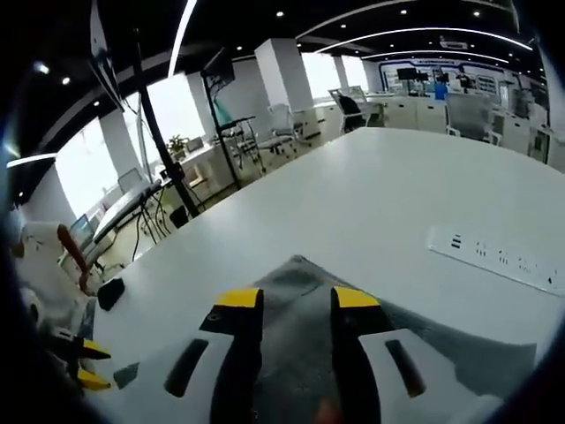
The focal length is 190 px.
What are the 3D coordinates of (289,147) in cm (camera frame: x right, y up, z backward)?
(-6.0, 118.5, -361.0)

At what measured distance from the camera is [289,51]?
320.0cm

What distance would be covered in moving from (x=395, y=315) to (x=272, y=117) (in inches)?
130.32

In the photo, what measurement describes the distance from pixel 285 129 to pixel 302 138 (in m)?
0.882

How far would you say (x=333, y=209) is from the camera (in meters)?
0.310

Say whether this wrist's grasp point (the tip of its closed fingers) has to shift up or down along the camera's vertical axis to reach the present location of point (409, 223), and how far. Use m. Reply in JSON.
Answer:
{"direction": "up", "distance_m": 0.032}

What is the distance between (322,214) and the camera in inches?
12.10

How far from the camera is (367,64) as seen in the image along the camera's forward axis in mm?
5175

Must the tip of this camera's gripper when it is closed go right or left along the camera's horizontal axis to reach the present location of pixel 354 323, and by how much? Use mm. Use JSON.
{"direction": "right", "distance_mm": 18}

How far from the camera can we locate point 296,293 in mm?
194

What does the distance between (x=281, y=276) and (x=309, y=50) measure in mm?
6174

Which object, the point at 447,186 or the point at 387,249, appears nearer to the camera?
the point at 387,249

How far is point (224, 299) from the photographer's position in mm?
84

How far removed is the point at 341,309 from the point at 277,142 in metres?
2.809

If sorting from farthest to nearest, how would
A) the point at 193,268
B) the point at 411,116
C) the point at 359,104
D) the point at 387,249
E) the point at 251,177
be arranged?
the point at 251,177, the point at 359,104, the point at 411,116, the point at 193,268, the point at 387,249

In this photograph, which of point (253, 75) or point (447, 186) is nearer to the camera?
point (447, 186)

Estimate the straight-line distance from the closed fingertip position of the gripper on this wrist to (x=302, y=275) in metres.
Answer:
0.090

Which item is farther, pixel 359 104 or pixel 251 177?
pixel 251 177

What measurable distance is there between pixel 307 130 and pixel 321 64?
2847 mm

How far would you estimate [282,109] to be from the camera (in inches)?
111.00

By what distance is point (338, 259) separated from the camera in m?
0.220

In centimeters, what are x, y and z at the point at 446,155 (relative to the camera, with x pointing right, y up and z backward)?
(41.6, 13.9, -36.5)

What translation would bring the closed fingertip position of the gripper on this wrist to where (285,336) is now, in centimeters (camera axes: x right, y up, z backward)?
(-1.8, -7.1, -2.4)

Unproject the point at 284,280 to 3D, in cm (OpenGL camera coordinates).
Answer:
(-0.9, -8.9, -21.3)

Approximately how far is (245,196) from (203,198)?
266.9 cm

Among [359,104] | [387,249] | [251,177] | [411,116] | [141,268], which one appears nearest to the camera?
[387,249]

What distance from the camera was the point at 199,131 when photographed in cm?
381.1
